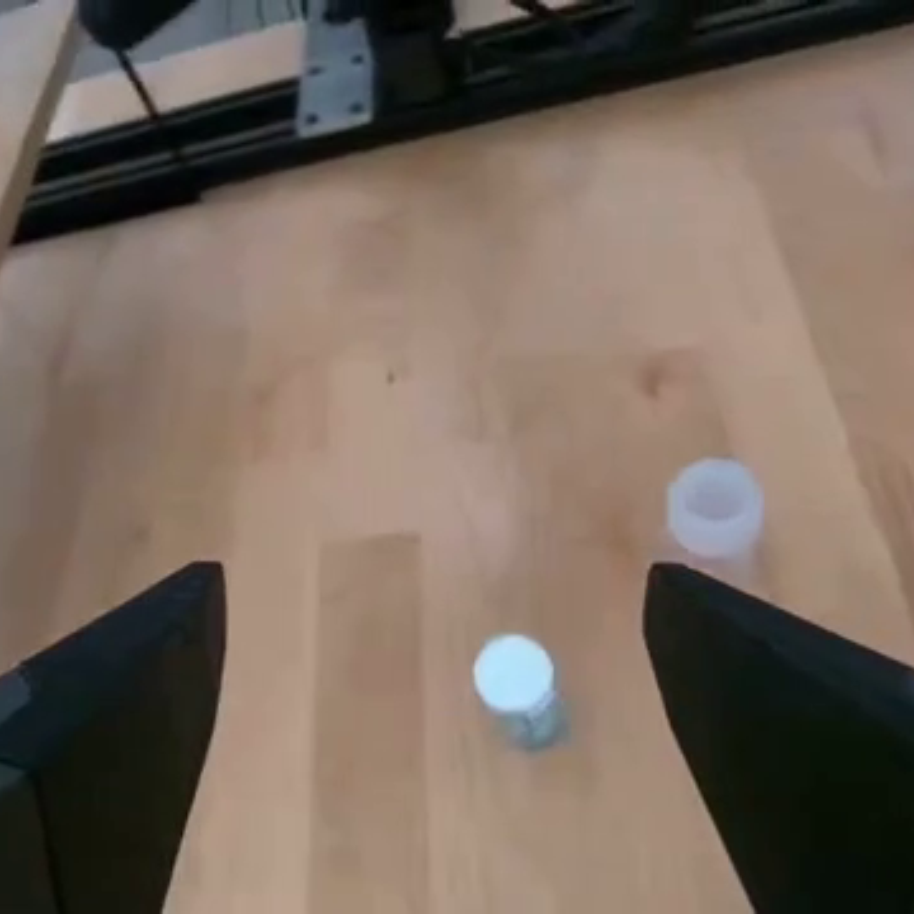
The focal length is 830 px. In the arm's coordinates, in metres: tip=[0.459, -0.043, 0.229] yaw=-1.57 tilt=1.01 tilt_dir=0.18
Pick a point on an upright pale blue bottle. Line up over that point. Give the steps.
Upright pale blue bottle: at (516, 691)
Spot straight below the gripper: (572, 892)
Error right in the image ~ -0.006 m
Error up in the image ~ 0.050 m
Image right, in the arm's axes = (cos(yaw), sin(yaw)) = (cos(-1.57), sin(-1.57)) = (0.001, -1.000)
Image up, in the arm's axes = (-sin(yaw), cos(yaw)) = (1.000, 0.001)
Move = error right * image right + error up * image up = -0.006 * (0.001, -1.000) + 0.050 * (1.000, 0.001) = (0.050, 0.006) m
Target = tip + move = (0.459, -0.043) + (0.050, 0.006) = (0.509, -0.037) m
Distance to move = sqrt(0.050**2 + 0.006**2) = 0.050 m
Already lined up (within 0.02 m)? 0.050 >= 0.02, so no
